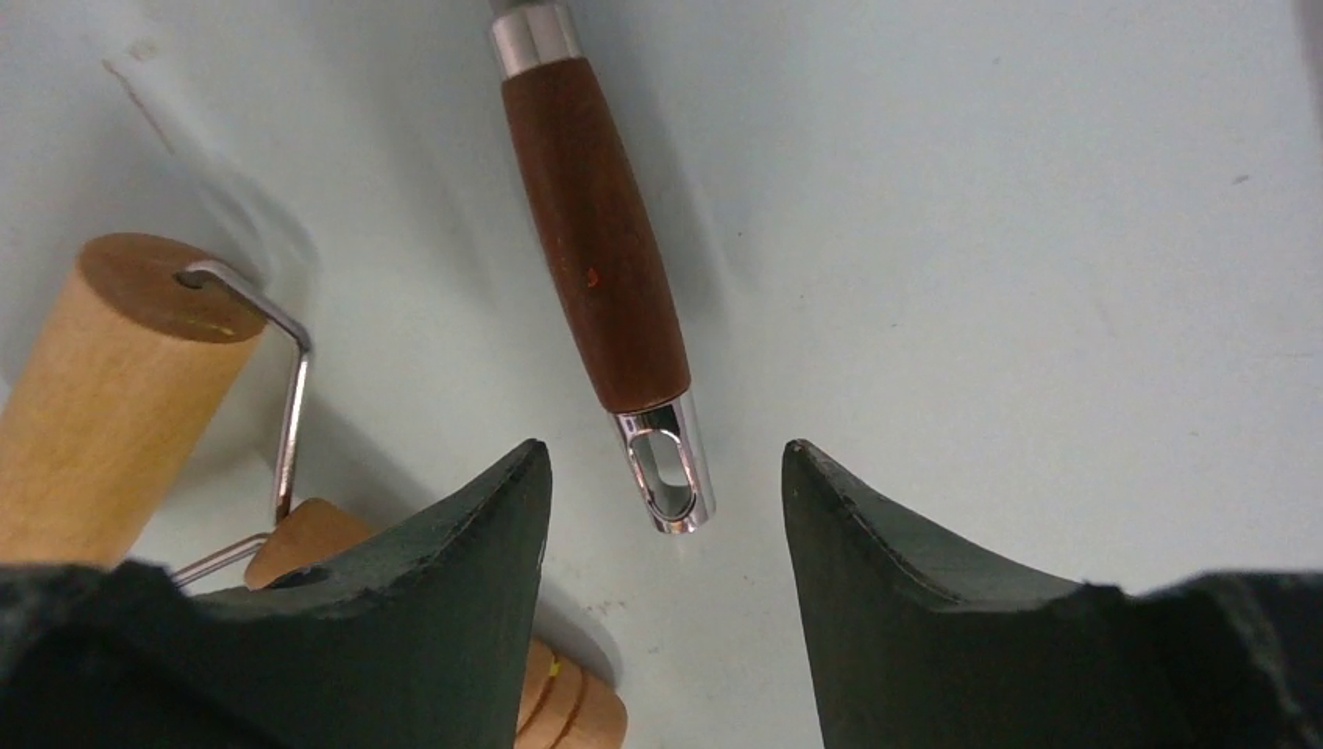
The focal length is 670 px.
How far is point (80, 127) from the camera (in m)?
0.171
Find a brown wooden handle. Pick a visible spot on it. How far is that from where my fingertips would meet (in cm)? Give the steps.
Where the fingertips would meet: at (663, 456), depth ≈ 14.9 cm
Brown wooden handle: at (590, 214), depth ≈ 14.3 cm
Forward = object depth − fingertip depth = 14.3 − 14.9 = -0.6 cm
Right of the fingertips ≈ -1.6 cm
Down from the fingertips ≈ -5.2 cm
Straight-line distance = √(forward² + right² + down²) = √((-0.6)² + (-1.6)² + (-5.2)²) = 5.5 cm
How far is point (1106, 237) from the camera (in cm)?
15.6
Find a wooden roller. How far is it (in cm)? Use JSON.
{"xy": [144, 347], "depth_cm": 14.7}
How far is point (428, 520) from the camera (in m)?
0.100
